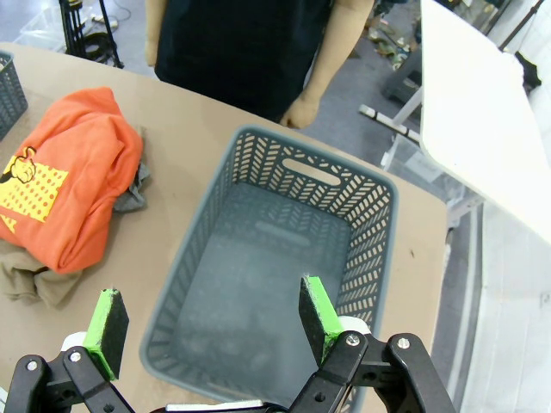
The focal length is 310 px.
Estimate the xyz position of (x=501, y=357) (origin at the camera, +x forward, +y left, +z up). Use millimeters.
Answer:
(1112, -1093, -695)

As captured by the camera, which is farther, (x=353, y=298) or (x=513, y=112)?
(x=513, y=112)

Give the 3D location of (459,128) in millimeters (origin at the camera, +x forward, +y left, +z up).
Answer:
(704, -483, 222)

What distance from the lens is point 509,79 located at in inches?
39.61

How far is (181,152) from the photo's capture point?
0.480 m

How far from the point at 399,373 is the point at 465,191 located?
2.037m

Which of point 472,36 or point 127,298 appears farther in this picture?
point 472,36

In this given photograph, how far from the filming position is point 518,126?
0.842 m

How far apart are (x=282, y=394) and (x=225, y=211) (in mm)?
268

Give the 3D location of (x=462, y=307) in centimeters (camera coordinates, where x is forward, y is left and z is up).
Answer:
(142.0, -100.6, -50.5)

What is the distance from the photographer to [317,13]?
0.484 m

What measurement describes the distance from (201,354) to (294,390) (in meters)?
0.130

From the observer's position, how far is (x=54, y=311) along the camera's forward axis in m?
0.340

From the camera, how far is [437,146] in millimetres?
641

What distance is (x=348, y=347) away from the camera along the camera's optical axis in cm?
9.0

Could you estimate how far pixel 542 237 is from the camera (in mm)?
637

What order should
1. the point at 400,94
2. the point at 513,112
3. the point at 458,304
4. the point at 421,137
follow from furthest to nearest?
the point at 400,94, the point at 458,304, the point at 513,112, the point at 421,137

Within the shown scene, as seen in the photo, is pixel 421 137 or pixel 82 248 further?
pixel 421 137

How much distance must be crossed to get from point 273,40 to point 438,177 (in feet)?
5.161

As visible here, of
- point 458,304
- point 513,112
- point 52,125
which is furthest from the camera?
point 458,304

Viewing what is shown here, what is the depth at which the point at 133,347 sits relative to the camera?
352mm

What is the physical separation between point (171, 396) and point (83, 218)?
0.802ft

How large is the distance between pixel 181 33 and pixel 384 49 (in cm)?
221.7
